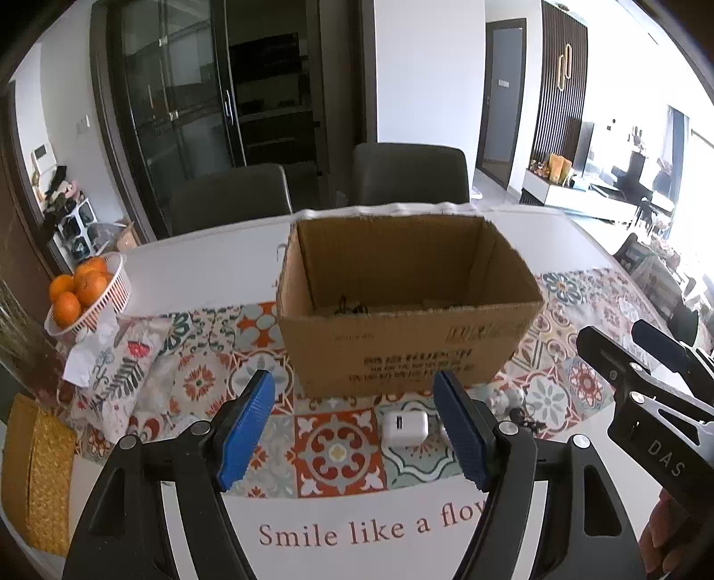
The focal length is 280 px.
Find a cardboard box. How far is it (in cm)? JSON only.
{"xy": [447, 292], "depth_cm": 38.9}
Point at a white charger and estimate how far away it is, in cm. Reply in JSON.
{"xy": [402, 428], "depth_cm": 24.3}
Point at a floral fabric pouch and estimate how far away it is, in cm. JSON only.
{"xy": [127, 355], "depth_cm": 29.2}
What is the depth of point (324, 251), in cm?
33.1
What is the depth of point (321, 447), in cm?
27.1
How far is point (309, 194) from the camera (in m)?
2.432
